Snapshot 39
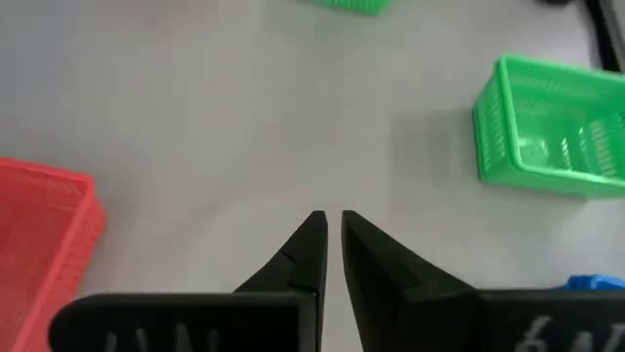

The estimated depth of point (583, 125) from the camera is 329 millimetres.
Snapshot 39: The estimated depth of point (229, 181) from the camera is 266 millimetres.
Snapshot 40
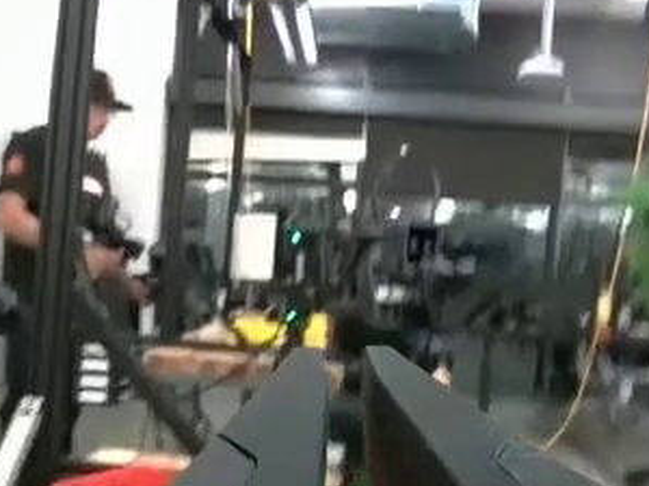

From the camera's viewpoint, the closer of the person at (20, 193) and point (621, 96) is the person at (20, 193).
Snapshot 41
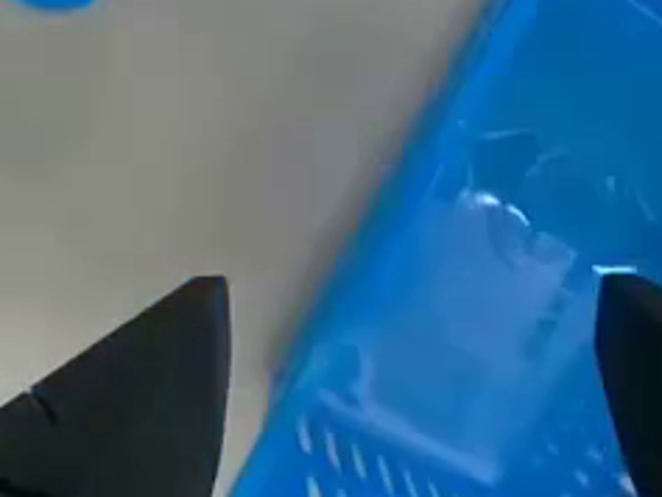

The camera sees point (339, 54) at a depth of 203 millimetres.
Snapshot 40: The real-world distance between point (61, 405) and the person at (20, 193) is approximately 1885 millimetres.
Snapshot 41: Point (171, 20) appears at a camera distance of 195 millimetres.
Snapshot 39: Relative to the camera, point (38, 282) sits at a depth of 218 millimetres.
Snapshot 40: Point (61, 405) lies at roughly 766 millimetres from the camera.
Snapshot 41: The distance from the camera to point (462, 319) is 215 millimetres.
